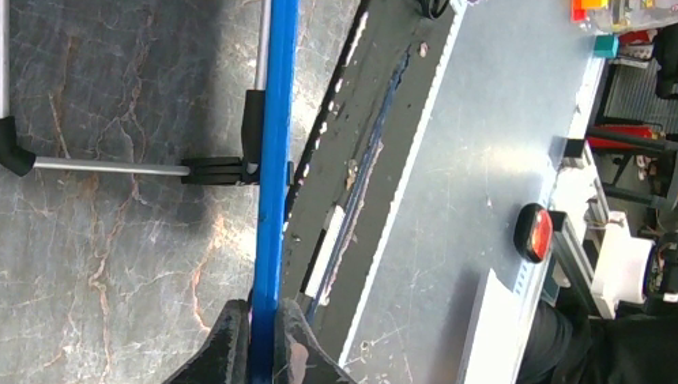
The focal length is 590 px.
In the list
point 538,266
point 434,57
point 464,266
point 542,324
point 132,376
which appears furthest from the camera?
point 542,324

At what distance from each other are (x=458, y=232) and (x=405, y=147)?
0.149m

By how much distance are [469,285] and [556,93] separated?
1.053ft

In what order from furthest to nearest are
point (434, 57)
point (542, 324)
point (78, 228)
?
point (542, 324)
point (434, 57)
point (78, 228)

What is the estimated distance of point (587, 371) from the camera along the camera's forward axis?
3.362ft

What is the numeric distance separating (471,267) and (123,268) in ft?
1.461

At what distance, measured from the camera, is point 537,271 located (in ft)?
2.761

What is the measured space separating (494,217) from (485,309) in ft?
0.355

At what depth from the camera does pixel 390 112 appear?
480 millimetres

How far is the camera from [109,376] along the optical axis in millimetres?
283

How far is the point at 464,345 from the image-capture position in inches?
26.01

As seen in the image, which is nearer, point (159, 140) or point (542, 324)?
point (159, 140)

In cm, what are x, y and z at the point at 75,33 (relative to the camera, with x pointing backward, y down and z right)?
(-25.4, -7.0, -11.6)

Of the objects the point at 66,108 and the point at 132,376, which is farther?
the point at 132,376

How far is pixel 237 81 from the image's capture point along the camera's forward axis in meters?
0.340

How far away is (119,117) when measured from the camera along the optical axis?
0.276 metres

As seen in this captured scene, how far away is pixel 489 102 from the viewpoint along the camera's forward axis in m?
0.643

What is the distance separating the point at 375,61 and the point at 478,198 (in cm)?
24.9

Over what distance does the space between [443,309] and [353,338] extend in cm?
16.6

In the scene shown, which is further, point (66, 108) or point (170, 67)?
point (170, 67)

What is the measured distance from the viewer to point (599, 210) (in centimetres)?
102.0

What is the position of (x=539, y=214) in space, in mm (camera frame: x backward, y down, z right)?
(-756, 29, 243)

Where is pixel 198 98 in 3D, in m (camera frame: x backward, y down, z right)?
(-0.315, -0.050, -0.076)
